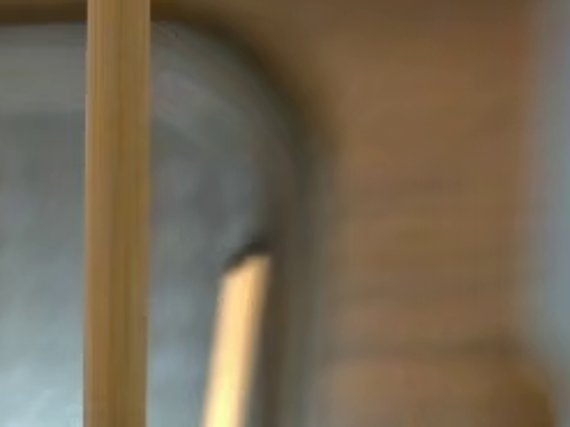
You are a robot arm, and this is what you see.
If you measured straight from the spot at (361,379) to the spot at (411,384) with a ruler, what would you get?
~0.5 in.
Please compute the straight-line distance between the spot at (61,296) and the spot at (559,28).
~5.7 in.
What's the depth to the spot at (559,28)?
~8.3 in.
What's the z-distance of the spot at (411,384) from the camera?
~8.7 in.
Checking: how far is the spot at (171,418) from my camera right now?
~8.4 in.
